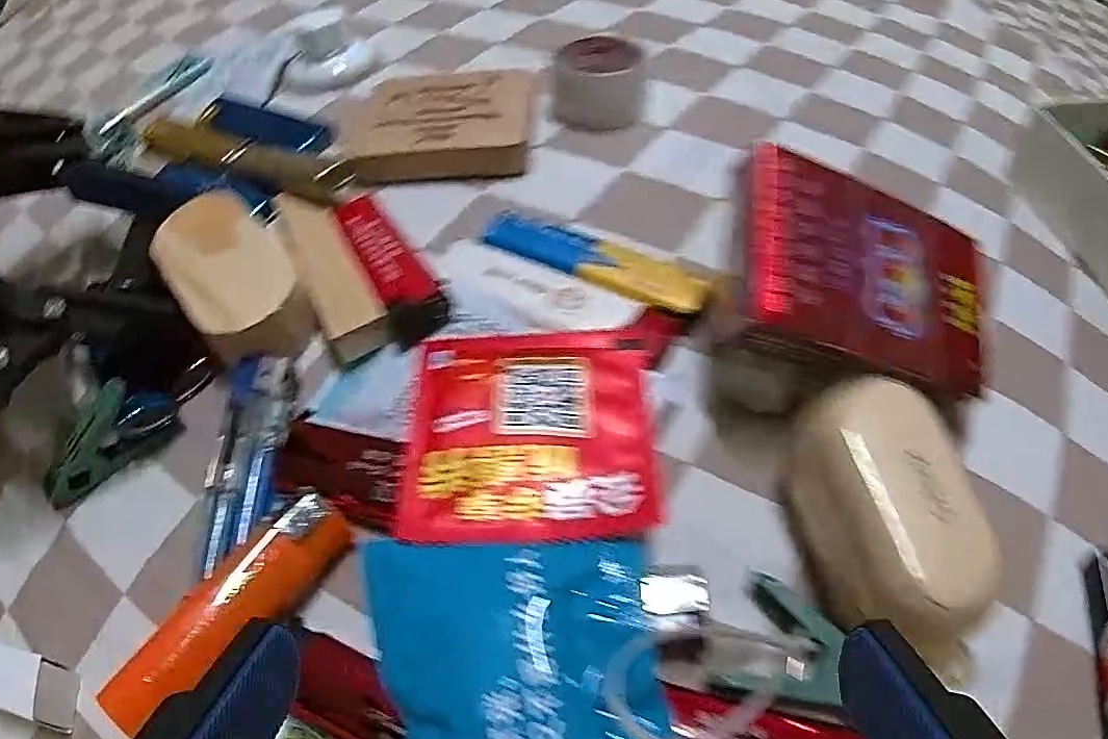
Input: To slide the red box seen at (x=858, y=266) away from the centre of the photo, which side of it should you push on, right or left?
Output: left
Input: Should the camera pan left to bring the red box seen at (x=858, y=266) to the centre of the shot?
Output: no
